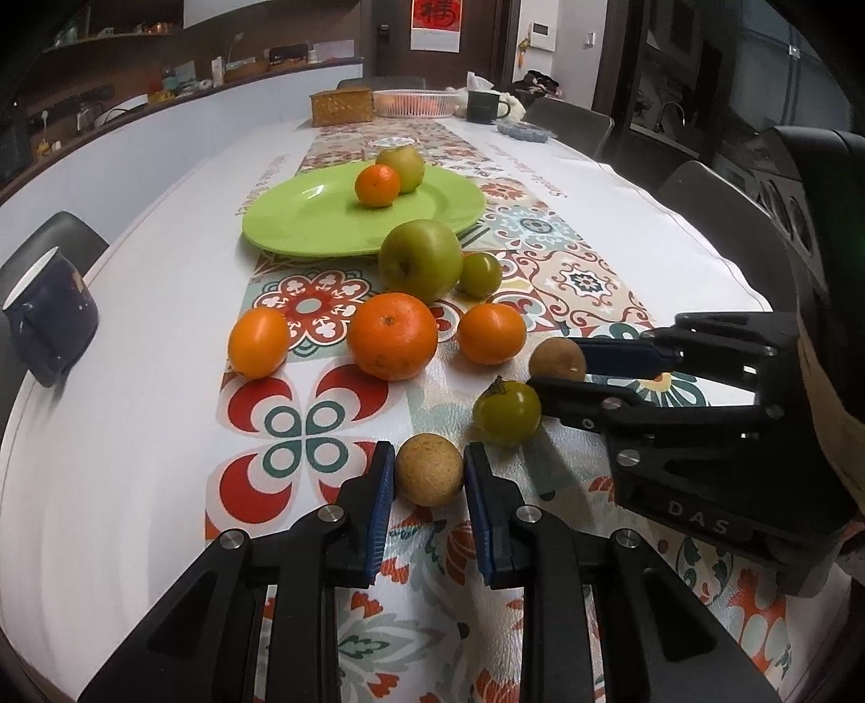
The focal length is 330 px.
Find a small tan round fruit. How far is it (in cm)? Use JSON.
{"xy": [430, 469], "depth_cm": 10.5}
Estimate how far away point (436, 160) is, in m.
0.412
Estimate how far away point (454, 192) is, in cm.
28.5
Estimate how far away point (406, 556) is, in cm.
11.0
